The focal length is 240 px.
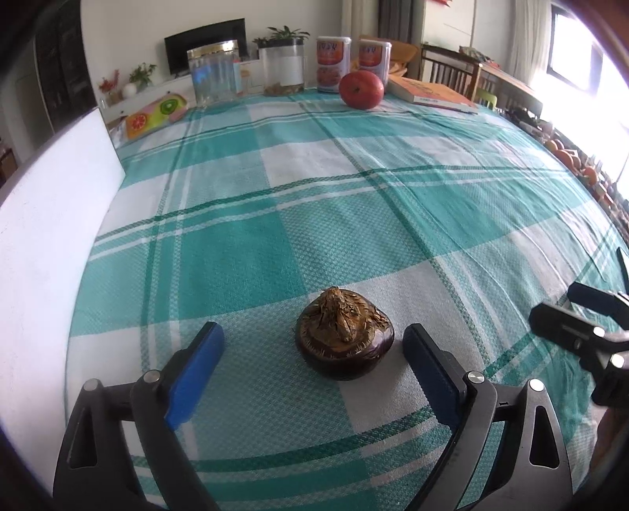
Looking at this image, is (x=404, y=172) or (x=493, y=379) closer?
(x=493, y=379)

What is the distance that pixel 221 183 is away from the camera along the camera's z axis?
0.19 m

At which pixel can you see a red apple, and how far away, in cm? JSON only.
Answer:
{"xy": [361, 89], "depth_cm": 28.3}

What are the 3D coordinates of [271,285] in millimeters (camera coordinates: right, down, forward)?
(-21, 14, 130)

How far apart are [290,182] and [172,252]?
10.4cm

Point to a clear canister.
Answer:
[284,69]

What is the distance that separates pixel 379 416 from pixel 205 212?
0.17 m

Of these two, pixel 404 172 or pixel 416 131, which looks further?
pixel 416 131

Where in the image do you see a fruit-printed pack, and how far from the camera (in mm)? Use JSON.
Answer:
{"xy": [153, 116], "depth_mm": 288}

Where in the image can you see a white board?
[47, 244]

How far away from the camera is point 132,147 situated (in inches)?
10.85

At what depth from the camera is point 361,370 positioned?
0.288 ft

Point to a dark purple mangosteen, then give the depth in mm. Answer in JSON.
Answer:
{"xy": [345, 342], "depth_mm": 86}

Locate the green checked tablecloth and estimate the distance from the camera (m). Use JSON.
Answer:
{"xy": [275, 189], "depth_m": 0.183}

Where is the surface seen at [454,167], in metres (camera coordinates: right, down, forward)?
(0.154, -0.100, 0.215)

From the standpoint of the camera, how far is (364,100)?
0.29 meters

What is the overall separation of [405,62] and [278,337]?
2381mm

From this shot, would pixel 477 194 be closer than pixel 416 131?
Yes

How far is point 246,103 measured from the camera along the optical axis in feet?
1.12

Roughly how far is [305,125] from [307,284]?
22.1 centimetres

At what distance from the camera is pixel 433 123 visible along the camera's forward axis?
29.9 cm

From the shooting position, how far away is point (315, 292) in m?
0.13

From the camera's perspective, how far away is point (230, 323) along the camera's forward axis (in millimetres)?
116
